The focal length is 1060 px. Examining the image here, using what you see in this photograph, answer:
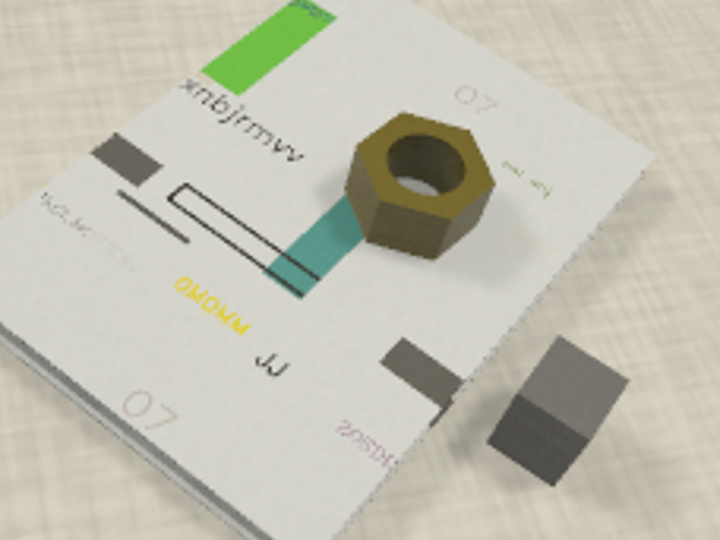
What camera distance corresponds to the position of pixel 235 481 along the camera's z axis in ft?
0.910

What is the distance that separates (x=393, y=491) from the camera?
29.9 cm

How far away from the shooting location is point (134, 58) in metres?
0.384

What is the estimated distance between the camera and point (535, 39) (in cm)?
43.1

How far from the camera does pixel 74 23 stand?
0.389 meters

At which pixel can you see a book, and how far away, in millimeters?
(270, 270), 322 millimeters

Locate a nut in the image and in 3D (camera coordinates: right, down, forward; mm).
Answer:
(421, 162), at (19, -34, 350)

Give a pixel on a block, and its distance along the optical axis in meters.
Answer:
(557,412), 0.291 meters
